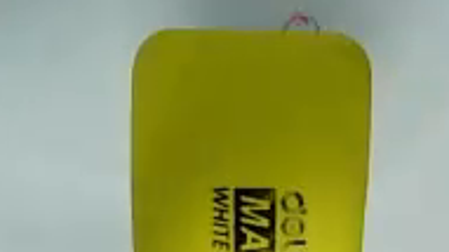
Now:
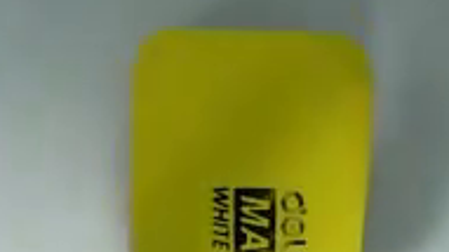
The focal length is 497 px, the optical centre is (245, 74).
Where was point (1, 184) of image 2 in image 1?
out of view
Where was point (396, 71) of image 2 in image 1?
out of view
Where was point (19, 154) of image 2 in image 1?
out of view
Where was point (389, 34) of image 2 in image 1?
out of view
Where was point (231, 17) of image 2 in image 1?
out of view
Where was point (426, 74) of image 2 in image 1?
out of view
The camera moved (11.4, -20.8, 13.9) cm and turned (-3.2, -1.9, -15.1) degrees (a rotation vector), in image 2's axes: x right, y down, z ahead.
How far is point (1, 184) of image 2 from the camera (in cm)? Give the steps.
Same point in image 1: out of view, so can't triangulate
Depth by eye ~ 12.3 cm
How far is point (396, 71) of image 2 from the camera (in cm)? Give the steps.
Same point in image 1: out of view, so can't triangulate
Depth by eye ~ 12.9 cm
